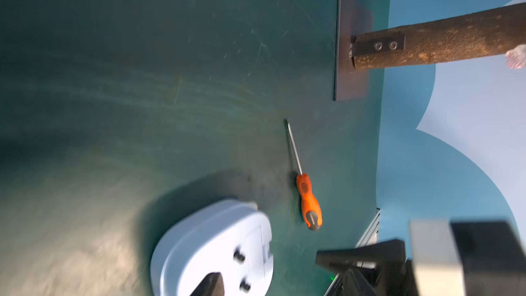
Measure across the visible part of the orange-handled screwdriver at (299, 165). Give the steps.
Actual size ~ 14.2 cm
Endpoints: (289, 124), (316, 230)
Size in pixels = sqrt((316 - 289)**2 + (230 - 124)**2) = 109 px
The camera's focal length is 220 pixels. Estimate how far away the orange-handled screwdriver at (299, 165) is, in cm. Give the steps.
Depth = focal length * actual size / size in pixels = 220 * 14.2 / 109 = 28.7 cm
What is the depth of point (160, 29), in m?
0.138
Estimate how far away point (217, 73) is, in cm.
17.3
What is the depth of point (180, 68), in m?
0.150
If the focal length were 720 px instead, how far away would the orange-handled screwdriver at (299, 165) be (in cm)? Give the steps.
Depth = focal length * actual size / size in pixels = 720 * 14.2 / 109 = 93.8 cm
